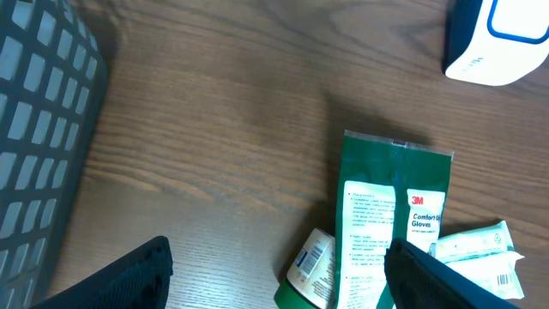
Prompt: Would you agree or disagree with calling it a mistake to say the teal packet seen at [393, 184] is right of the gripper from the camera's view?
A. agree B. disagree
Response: B

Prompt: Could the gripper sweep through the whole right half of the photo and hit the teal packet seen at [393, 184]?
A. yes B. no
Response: A

